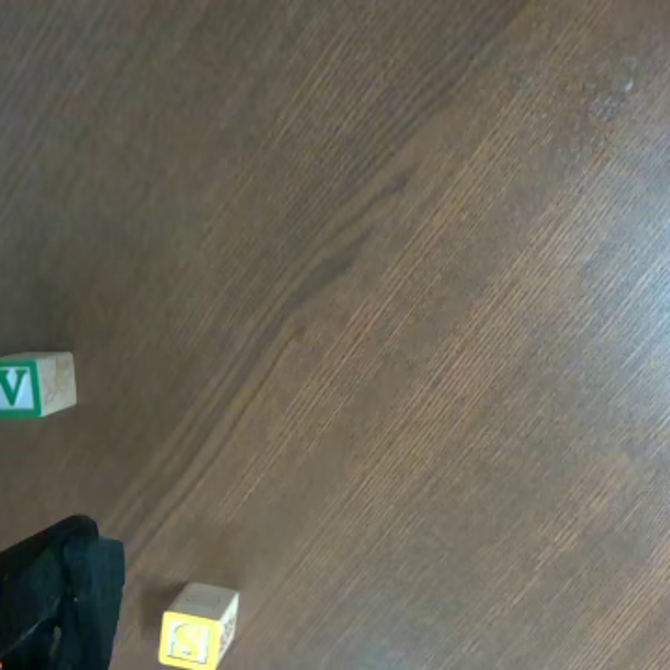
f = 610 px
The approach-axis offset between the TCP and the small block at (x=201, y=615) is 0.152 meters.
In the left-right direction, the small block at (x=201, y=615) is displaced from the claw by 0.105 meters to the left.
